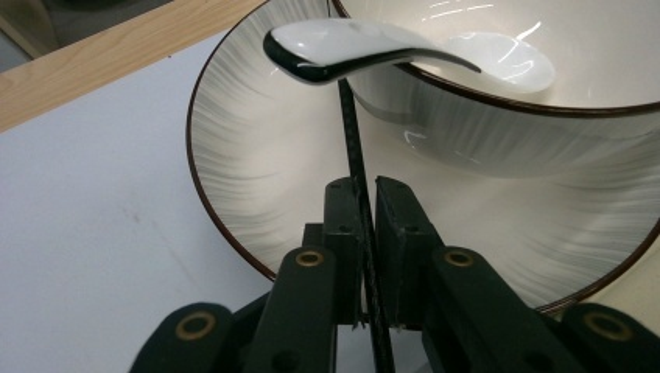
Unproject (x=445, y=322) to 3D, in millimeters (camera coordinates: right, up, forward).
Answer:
(23, -27, 67)

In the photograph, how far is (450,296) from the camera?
0.06m

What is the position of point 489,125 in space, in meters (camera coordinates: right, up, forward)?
(0.037, 0.015, 0.079)

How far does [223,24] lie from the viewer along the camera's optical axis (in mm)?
249

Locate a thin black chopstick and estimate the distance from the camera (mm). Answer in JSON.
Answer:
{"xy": [354, 131], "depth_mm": 119}

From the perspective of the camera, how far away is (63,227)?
0.15 metres

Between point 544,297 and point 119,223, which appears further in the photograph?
point 119,223

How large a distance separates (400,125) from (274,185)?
6.3 centimetres

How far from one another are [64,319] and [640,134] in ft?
0.65

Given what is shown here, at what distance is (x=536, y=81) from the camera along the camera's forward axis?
131mm

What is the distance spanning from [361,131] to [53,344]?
0.15 metres

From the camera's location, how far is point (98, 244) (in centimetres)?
14.6

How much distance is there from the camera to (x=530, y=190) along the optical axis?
12.9cm

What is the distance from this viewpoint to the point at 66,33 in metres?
1.28

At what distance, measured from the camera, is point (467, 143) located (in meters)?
0.09

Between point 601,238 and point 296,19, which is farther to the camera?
point 296,19

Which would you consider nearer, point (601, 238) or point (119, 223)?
point (601, 238)

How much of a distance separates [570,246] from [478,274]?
0.07 meters

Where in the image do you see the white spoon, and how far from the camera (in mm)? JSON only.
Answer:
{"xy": [343, 47], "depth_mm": 61}
